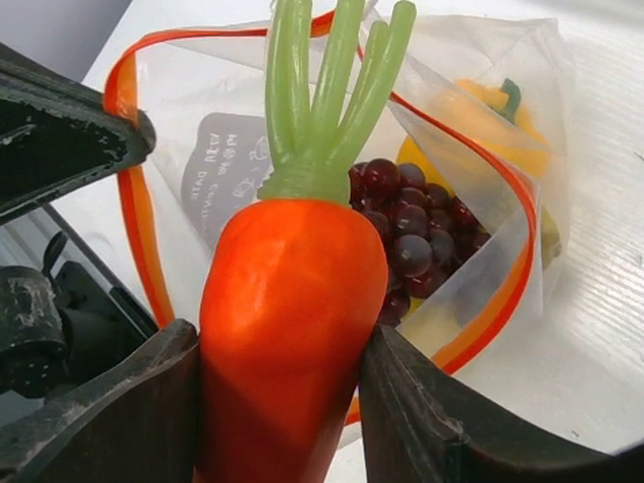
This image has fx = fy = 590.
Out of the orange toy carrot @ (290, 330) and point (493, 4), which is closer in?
the orange toy carrot @ (290, 330)
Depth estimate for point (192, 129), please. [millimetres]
223 mm
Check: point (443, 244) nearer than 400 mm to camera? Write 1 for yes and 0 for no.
1
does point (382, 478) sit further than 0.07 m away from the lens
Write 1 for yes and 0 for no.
1
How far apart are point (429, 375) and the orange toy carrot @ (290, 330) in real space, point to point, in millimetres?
30 mm
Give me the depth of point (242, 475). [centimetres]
12 cm
